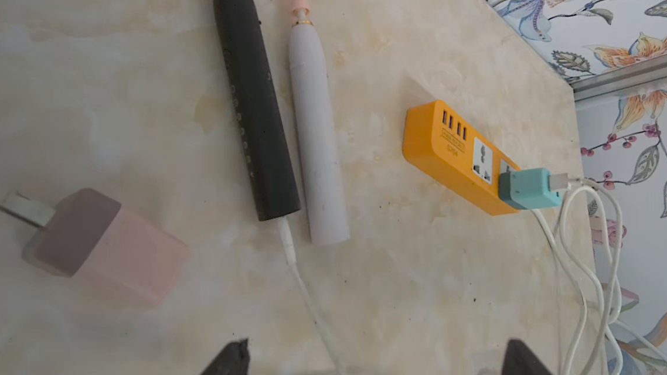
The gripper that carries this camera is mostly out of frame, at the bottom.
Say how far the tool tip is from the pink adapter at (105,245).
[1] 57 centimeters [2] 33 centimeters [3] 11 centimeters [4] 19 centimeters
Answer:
[3] 11 centimeters
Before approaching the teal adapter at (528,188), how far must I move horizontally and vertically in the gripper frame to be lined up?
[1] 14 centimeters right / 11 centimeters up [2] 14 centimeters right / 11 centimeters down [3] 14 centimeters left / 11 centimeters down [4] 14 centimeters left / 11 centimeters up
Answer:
[2] 14 centimeters right / 11 centimeters down
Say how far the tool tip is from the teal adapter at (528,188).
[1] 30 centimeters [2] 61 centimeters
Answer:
[1] 30 centimeters
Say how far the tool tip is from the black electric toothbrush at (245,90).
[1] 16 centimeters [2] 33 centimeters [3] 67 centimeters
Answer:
[1] 16 centimeters
